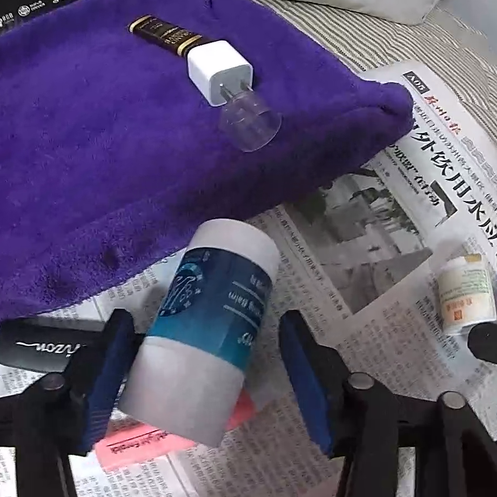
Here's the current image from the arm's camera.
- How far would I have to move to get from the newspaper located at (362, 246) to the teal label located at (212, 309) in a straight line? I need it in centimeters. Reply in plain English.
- Close to 9.1 cm.
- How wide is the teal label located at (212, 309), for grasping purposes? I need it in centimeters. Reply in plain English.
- Roughly 3.2 cm.
